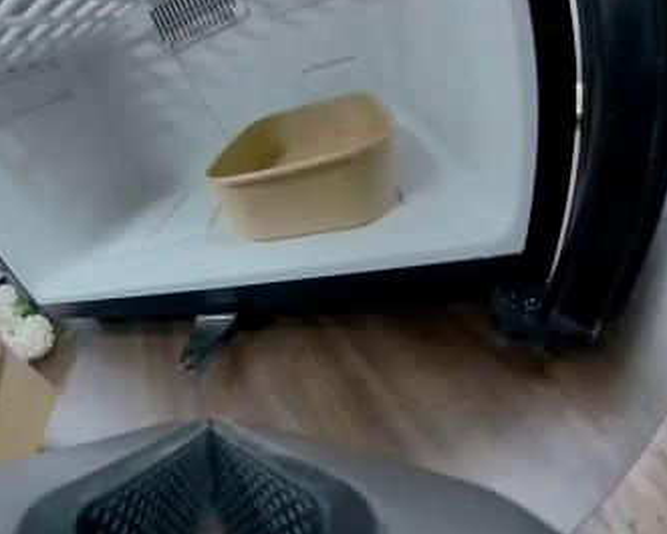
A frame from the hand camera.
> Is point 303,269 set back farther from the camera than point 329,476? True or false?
True
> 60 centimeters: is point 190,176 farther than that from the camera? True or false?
False
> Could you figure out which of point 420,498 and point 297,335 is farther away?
point 297,335
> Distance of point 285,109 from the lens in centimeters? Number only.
30.4
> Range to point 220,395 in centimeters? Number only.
16.9
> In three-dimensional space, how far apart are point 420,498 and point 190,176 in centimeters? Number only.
37.2
